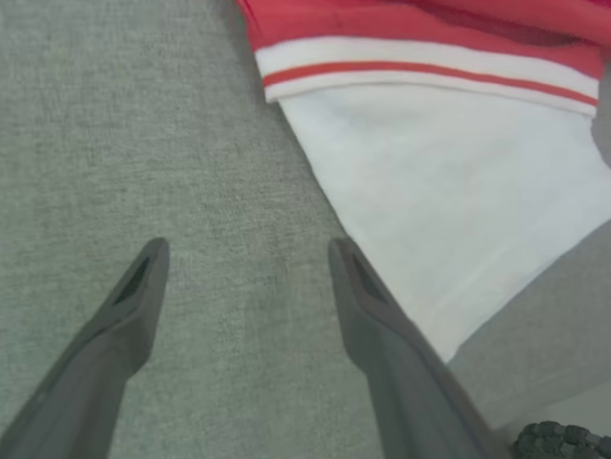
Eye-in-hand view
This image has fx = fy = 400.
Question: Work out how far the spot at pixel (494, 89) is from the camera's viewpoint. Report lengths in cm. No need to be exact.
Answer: Around 18 cm.

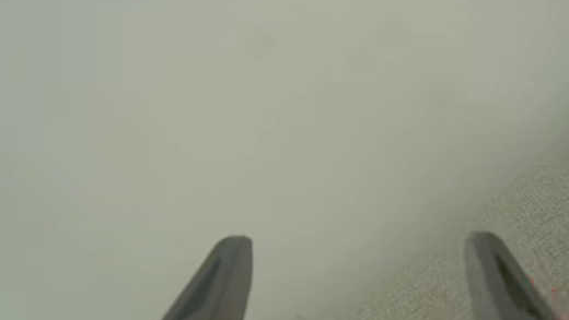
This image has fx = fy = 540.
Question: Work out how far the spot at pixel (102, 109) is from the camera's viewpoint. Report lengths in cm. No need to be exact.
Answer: Around 37 cm.

